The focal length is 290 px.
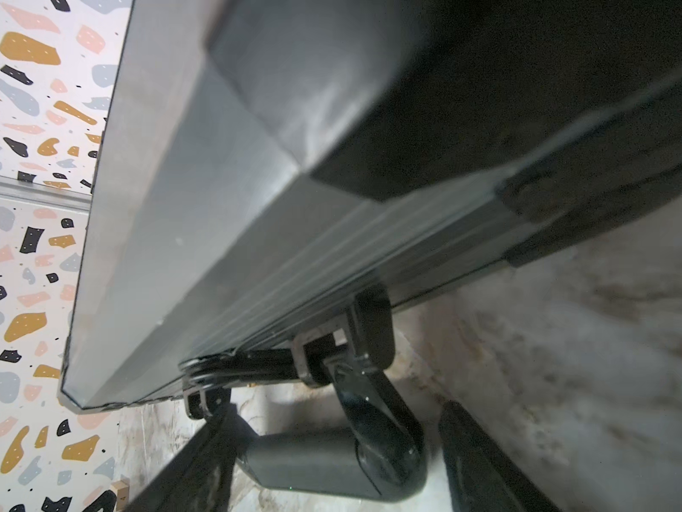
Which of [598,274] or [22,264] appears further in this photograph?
[22,264]

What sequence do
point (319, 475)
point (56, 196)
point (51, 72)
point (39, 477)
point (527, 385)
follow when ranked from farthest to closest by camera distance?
point (56, 196) > point (39, 477) > point (51, 72) > point (319, 475) > point (527, 385)

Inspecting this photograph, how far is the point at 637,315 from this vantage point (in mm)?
74

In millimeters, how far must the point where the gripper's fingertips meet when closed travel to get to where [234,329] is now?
45

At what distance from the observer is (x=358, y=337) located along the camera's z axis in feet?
0.263

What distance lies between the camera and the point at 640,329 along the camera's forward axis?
74mm

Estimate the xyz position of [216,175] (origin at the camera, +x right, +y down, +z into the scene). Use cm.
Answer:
(-1.6, -1.0, 3.7)

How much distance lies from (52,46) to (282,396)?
48.3cm

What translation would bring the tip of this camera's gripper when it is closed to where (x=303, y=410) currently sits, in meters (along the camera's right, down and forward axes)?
(-0.022, 0.032, 0.069)

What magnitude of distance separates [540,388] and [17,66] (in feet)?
2.015

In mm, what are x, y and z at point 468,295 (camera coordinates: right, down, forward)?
(47, 13, 106)

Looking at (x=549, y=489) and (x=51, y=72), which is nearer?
(x=549, y=489)

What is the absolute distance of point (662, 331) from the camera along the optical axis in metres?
0.071

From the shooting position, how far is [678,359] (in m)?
0.069

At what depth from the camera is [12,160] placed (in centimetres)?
52.3

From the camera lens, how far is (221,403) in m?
0.159

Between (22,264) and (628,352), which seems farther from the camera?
(22,264)

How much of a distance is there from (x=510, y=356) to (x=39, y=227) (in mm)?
861

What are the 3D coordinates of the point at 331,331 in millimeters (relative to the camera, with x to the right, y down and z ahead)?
(-3, 23, 96)

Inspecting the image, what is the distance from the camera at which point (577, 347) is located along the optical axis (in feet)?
0.269

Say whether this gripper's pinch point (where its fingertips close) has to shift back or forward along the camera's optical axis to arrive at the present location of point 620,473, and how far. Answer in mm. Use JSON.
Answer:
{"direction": "back", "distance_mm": 22}

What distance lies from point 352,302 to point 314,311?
0.011 metres

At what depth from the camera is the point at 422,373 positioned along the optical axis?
0.115 m

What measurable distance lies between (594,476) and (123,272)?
125 mm

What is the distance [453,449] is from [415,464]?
2.0 cm

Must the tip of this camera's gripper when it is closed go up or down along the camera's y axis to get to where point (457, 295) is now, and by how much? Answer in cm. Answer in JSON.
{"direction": "up", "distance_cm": 3.6}

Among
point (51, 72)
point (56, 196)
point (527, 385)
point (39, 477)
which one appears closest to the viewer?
point (527, 385)
